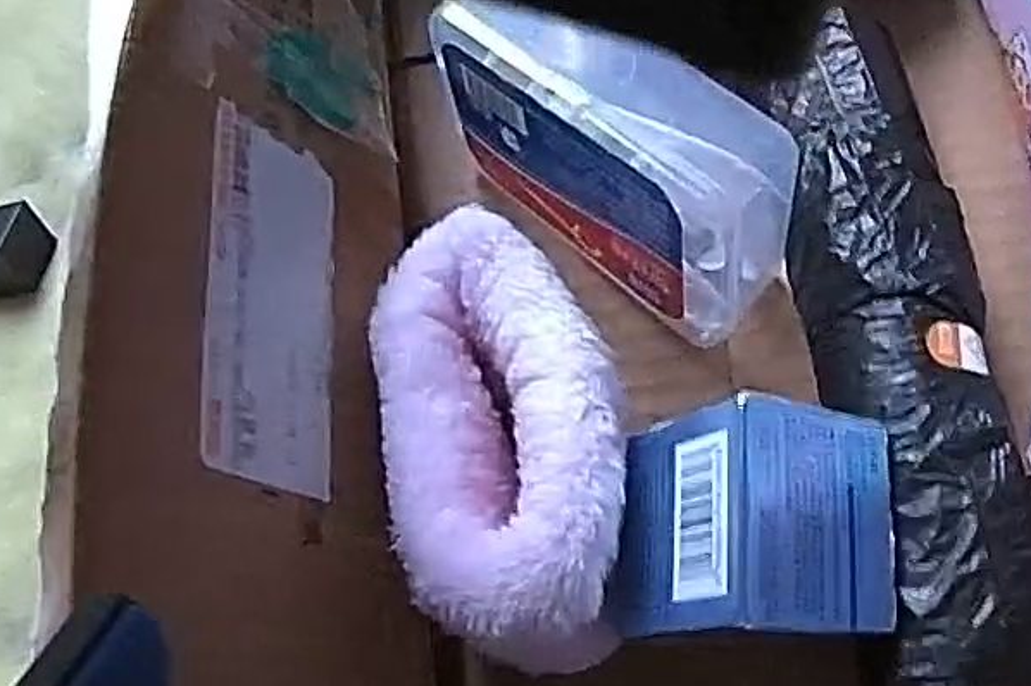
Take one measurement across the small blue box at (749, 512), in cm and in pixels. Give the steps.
Physical size ≈ 3.9 cm
Endpoints: (748, 393), (752, 633)
Apparent size = √((752 − 748)² + (633 − 393)²) = 240 px
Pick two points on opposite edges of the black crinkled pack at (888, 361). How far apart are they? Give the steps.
Physical size ≈ 3.3 cm
Endpoints: (814, 376), (983, 343)
Apparent size = √((983 − 814)² + (376 − 343)²) = 172 px
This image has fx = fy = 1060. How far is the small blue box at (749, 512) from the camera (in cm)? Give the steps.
Depth = focal length × physical size ÷ apparent size = 1060 × 3.9 ÷ 240 = 17.2 cm
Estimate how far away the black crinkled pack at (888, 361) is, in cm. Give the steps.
Depth = focal length × physical size ÷ apparent size = 1060 × 3.3 ÷ 172 = 20.3 cm
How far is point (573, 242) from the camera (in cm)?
22.7
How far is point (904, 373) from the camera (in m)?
0.190
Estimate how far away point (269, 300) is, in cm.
17.5
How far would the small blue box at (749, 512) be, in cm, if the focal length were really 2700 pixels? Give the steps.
Depth = focal length × physical size ÷ apparent size = 2700 × 3.9 ÷ 240 = 43.9 cm
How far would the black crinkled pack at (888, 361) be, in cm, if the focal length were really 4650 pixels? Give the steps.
Depth = focal length × physical size ÷ apparent size = 4650 × 3.3 ÷ 172 = 89.2 cm
